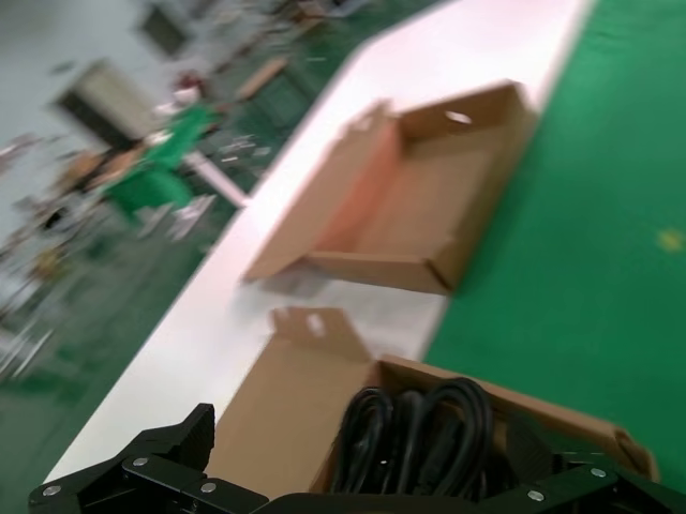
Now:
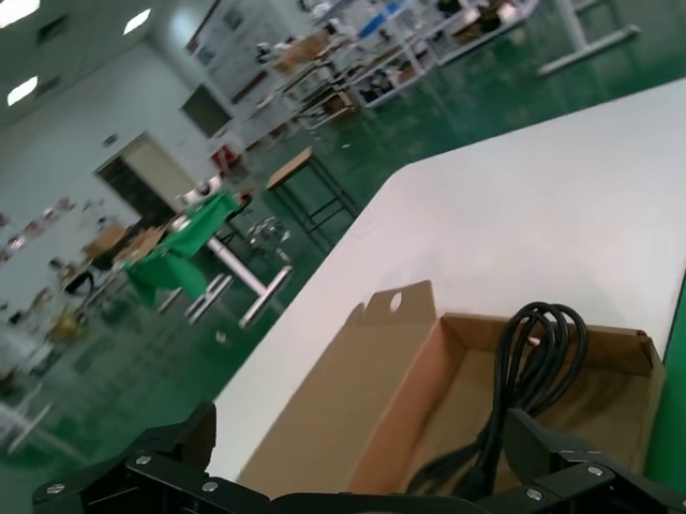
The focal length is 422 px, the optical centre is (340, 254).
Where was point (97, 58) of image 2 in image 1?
out of view
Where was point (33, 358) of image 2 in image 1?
[22, 294]
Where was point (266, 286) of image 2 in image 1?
[247, 195]
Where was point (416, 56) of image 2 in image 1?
out of view
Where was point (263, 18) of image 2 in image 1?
out of view
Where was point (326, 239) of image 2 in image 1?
hidden
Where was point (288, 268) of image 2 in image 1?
hidden
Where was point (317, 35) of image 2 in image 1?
out of view
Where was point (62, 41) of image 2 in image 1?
out of view
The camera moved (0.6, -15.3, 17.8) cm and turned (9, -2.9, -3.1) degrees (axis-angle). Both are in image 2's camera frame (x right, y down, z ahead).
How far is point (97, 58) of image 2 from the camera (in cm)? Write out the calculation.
Match in image 1: out of view, so can't triangulate
Estimated depth ≈ 523.8 cm
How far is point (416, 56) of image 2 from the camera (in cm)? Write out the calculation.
Match in image 1: out of view, so can't triangulate
Estimated depth ≈ 380.3 cm
